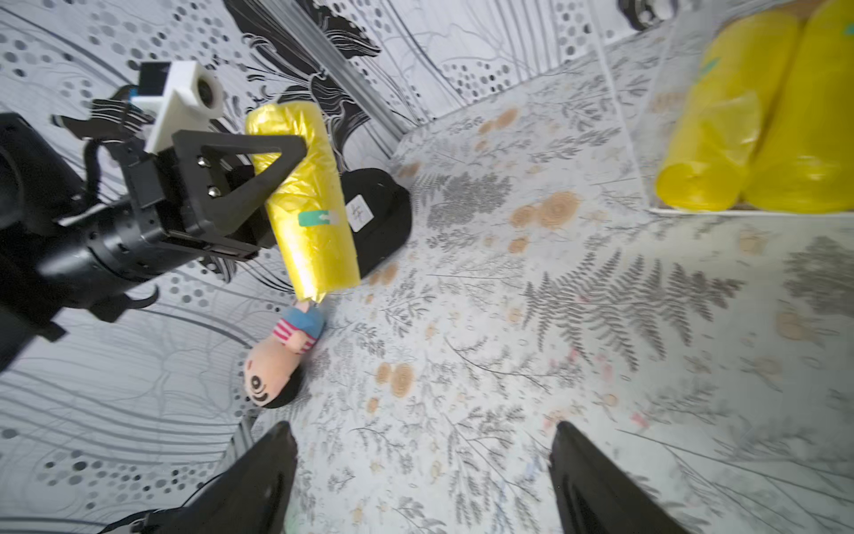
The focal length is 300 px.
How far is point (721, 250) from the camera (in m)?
0.218
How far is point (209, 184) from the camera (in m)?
0.197
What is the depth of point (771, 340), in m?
0.182
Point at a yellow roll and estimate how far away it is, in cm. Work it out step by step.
Position in the image: (307, 212)
Edge pixels: (267, 210), (341, 190)
Apparent span = sqrt((341 - 267)**2 + (210 - 190)**2) = 77 px
Real span ~ 5.4 cm
Depth = focal length * real span / apparent span = 300 * 5.4 / 77 = 21.0 cm
